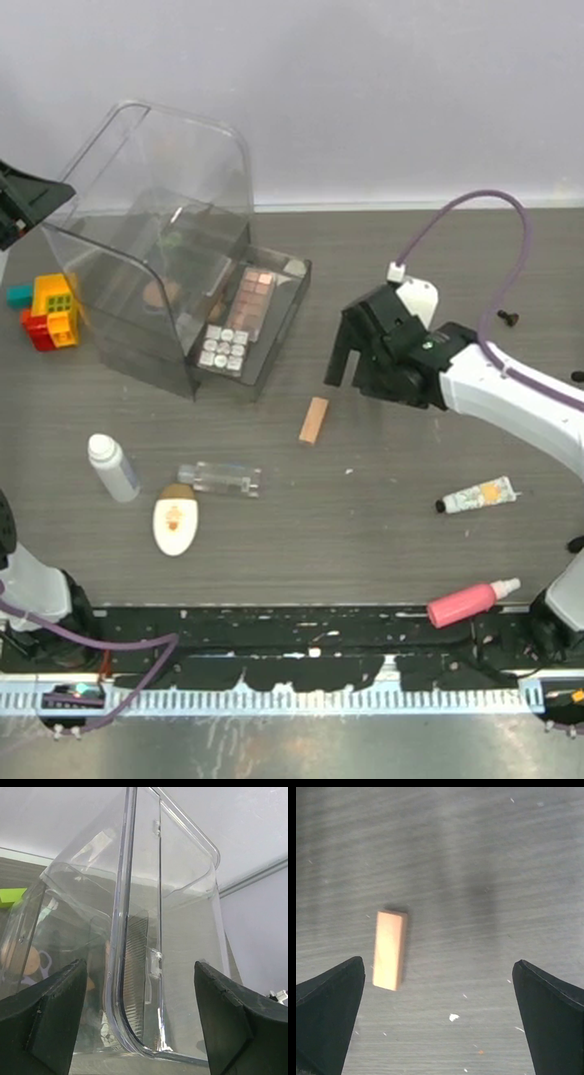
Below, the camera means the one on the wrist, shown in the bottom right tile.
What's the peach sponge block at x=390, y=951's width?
Roughly 0.028 metres.
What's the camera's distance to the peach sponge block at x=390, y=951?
Roughly 0.241 metres.
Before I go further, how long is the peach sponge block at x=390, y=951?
Roughly 0.077 metres.
